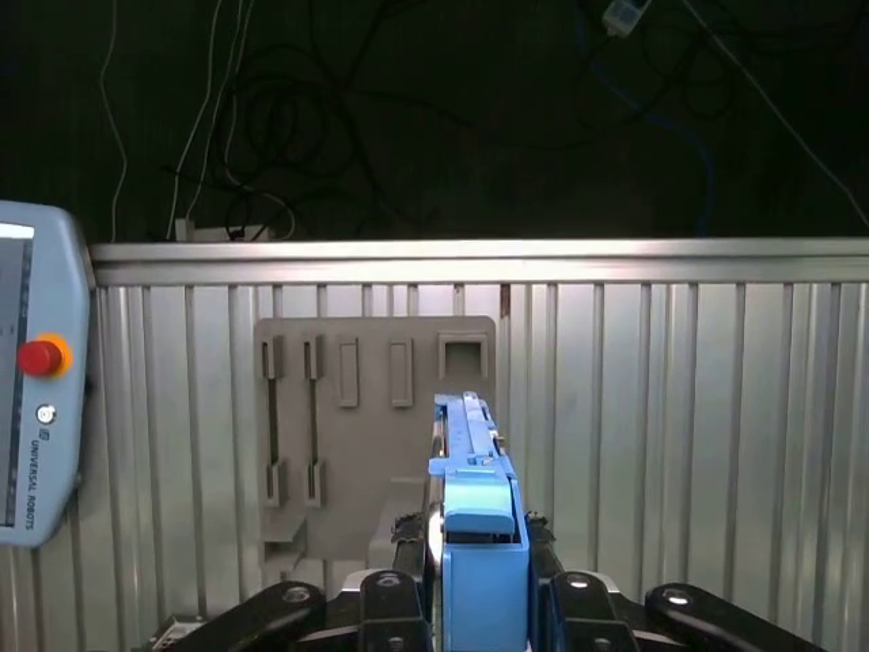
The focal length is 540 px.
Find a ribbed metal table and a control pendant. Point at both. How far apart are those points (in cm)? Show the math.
Ribbed metal table: at (678, 408), depth ≈ 46.2 cm
Control pendant: at (34, 408), depth ≈ 44.8 cm
Difference in the image plane ≈ 54.8 cm
Depth difference = 46.2 − 44.8 = 1.4 cm
Distance = √(difference in the image plane² + depth difference²) = √(54.8² + 1.4²) = 54.8 cm
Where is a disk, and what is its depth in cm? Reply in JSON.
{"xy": [469, 439], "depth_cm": 18.8}
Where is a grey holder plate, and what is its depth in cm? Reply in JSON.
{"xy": [360, 408], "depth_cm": 46.4}
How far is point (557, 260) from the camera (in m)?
0.46
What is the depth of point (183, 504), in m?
0.49
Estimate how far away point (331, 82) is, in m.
1.27
